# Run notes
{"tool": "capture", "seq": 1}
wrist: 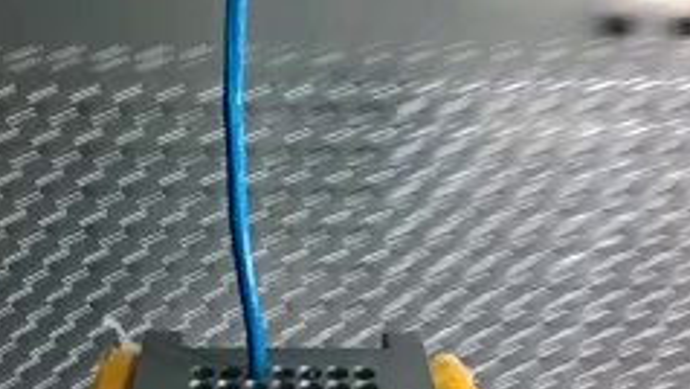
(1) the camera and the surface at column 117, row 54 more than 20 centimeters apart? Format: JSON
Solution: {"answer": true}
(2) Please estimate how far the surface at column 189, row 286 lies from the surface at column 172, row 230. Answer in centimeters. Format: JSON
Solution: {"answer_cm": 3.0}
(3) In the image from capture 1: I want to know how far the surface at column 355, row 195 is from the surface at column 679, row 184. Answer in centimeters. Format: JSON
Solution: {"answer_cm": 15.3}
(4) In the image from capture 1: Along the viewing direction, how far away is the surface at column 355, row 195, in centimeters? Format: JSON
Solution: {"answer_cm": 42.3}
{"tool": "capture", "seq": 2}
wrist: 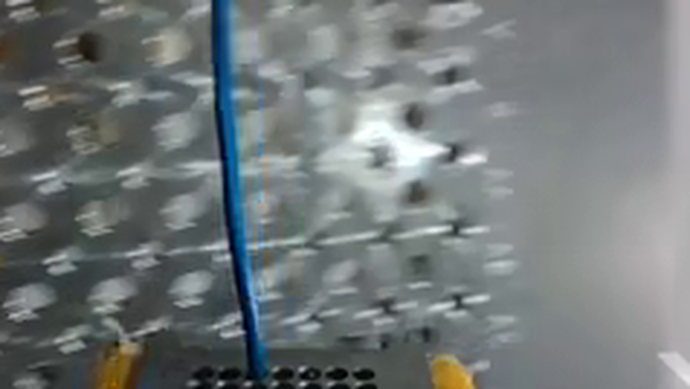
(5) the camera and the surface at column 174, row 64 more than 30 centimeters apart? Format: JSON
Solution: {"answer": false}
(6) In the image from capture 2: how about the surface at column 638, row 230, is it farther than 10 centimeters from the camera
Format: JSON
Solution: {"answer": true}
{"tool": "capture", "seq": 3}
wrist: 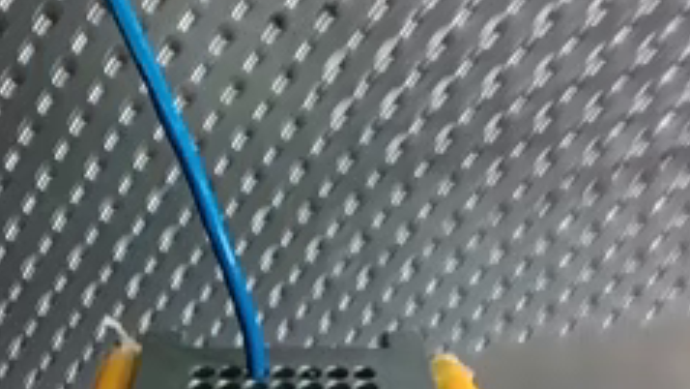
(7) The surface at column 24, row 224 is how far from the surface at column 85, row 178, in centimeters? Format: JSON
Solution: {"answer_cm": 3.7}
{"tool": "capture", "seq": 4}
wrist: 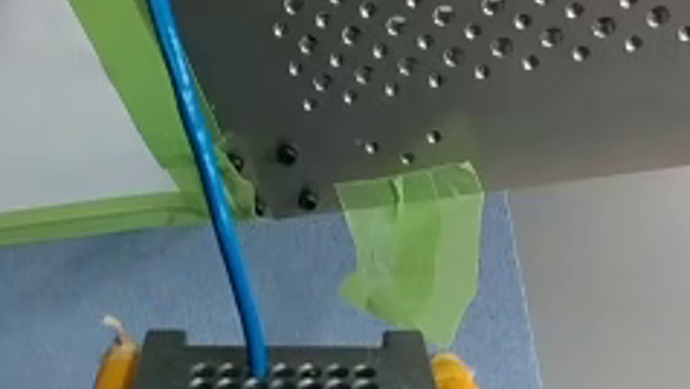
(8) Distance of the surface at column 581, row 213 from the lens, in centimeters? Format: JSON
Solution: {"answer_cm": 59.6}
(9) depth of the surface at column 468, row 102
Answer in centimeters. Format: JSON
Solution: {"answer_cm": 39.6}
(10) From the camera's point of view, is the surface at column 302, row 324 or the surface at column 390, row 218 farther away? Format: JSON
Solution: {"answer": "surface at column 302, row 324"}
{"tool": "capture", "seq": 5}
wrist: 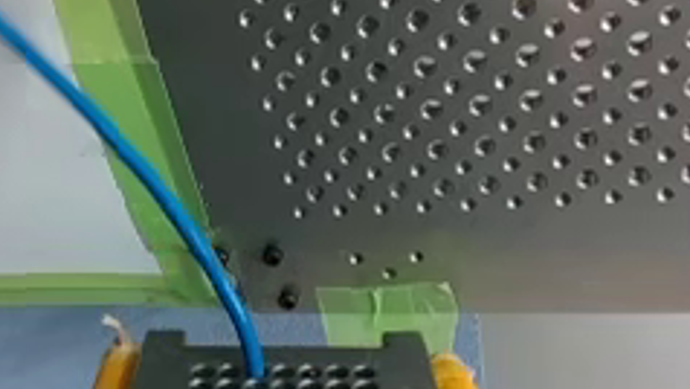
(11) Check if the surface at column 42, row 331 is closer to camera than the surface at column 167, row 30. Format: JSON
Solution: {"answer": false}
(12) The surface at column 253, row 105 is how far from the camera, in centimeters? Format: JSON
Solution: {"answer_cm": 38.8}
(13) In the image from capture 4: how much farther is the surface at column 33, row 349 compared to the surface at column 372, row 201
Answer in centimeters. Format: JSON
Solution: {"answer_cm": 16.9}
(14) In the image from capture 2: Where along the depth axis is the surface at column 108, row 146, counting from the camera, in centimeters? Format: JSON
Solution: {"answer_cm": 20.7}
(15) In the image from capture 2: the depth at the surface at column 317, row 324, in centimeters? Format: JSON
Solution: {"answer_cm": 22.7}
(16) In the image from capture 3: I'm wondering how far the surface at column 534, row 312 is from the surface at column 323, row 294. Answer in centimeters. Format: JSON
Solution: {"answer_cm": 9.5}
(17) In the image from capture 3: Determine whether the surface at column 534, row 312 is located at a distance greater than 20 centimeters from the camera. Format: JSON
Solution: {"answer": true}
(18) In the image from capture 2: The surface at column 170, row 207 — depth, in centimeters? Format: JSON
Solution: {"answer_cm": 21.3}
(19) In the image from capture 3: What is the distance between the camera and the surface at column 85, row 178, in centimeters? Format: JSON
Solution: {"answer_cm": 34.3}
